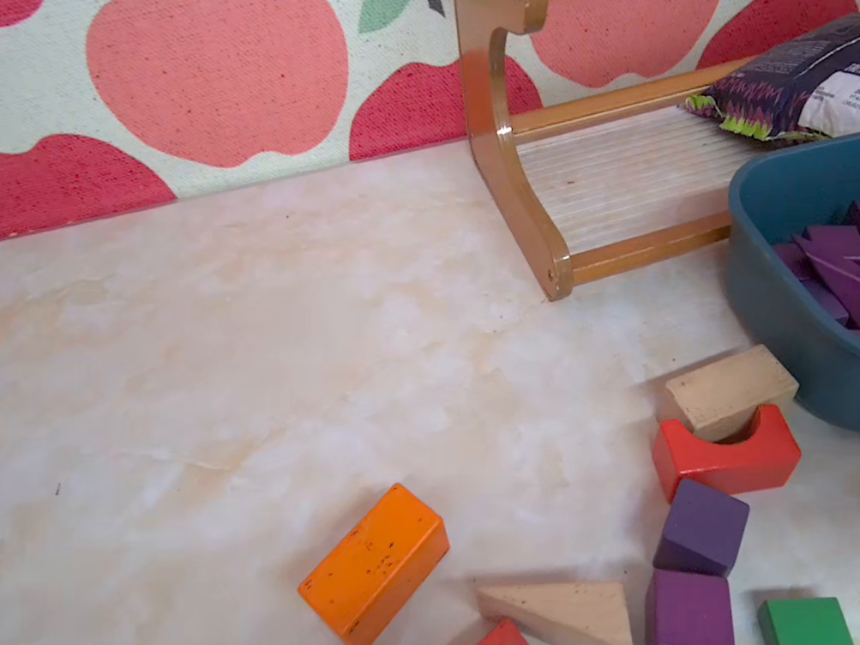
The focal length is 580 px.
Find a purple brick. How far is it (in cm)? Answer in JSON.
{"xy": [688, 599], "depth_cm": 22.3}
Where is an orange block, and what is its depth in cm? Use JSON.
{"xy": [373, 570], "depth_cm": 23.8}
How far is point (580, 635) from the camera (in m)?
0.22
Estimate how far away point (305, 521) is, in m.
0.29
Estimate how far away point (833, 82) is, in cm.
38.2
